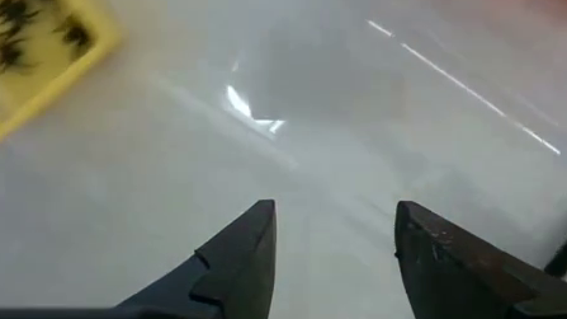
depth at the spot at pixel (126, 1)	25.8 centimetres
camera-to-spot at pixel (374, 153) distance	26.9 centimetres
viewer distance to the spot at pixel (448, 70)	25.2 centimetres
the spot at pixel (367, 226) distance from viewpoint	28.2 centimetres
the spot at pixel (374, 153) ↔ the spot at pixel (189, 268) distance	21.3 centimetres
